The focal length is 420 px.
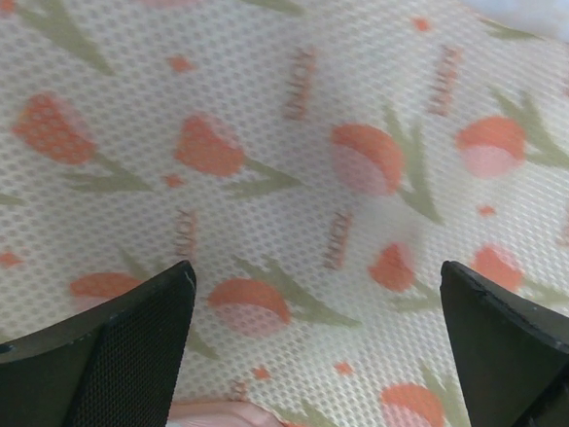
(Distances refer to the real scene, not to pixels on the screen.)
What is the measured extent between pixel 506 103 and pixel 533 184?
3.4 centimetres

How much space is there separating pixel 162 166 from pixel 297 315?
70 millimetres

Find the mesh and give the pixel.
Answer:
(337, 130)

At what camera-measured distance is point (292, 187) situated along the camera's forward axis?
141mm

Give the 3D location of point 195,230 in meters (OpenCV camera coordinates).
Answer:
(-0.030, 0.006, 0.146)

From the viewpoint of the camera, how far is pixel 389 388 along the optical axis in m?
0.159

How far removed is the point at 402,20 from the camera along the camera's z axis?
4.95 inches

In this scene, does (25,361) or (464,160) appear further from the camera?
(464,160)

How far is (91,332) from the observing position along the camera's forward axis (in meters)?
0.087

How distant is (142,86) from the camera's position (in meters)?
0.125

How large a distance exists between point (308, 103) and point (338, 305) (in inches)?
2.86

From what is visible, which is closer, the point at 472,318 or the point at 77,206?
the point at 472,318

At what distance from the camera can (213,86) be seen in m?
0.128

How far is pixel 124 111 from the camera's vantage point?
127mm

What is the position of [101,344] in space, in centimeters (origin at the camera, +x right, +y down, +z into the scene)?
(-3.6, 2.6, 8.7)

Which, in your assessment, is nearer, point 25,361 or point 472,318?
point 25,361

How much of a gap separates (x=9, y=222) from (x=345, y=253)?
105 millimetres

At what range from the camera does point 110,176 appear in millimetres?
134
